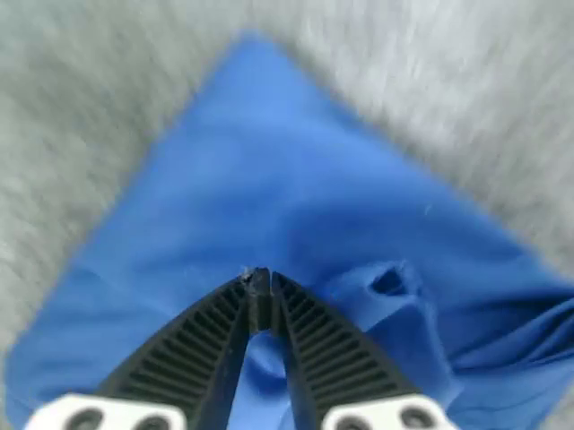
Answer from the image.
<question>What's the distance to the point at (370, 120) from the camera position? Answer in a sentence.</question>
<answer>The camera sees the point at (370, 120) at a depth of 14.9 centimetres.</answer>
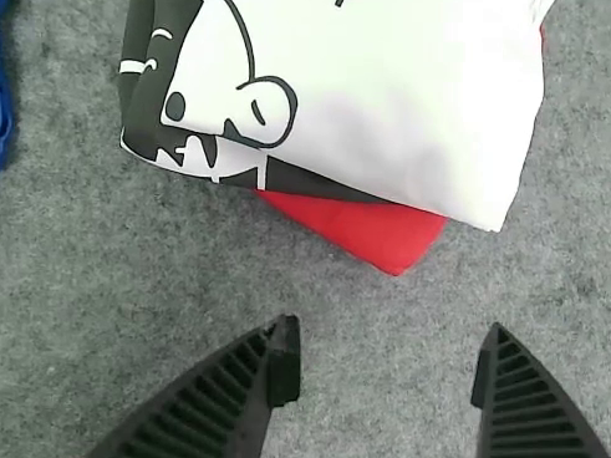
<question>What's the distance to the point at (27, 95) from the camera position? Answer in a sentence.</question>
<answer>The camera sees the point at (27, 95) at a depth of 24.9 centimetres.</answer>
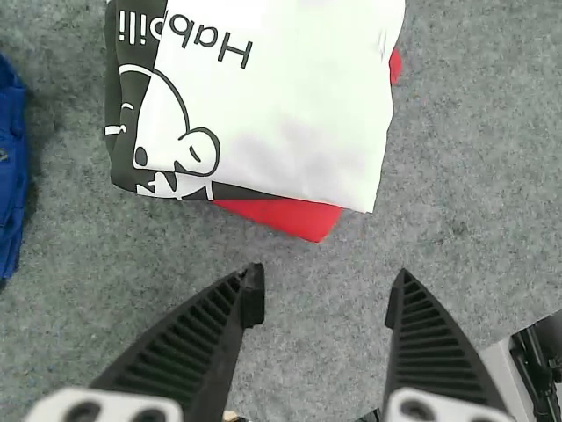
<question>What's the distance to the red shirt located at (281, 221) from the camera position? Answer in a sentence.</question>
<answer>The camera sees the red shirt located at (281, 221) at a depth of 26.3 centimetres.</answer>
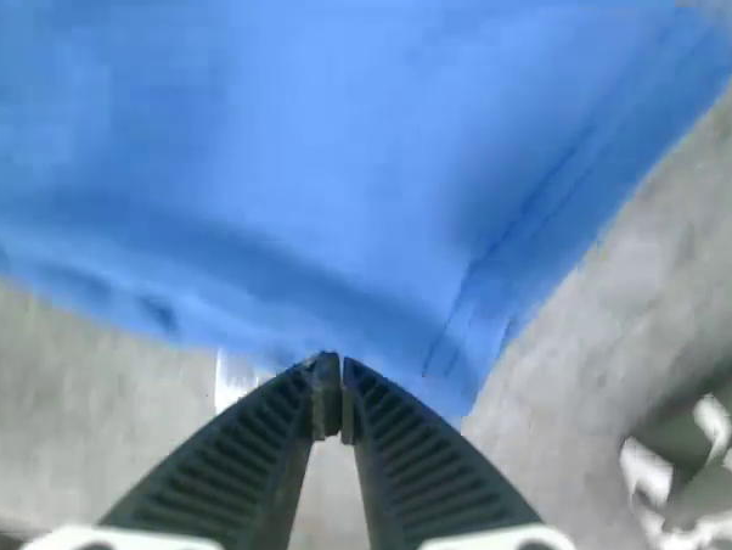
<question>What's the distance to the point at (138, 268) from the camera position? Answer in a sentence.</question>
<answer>The camera sees the point at (138, 268) at a depth of 19.2 centimetres.</answer>
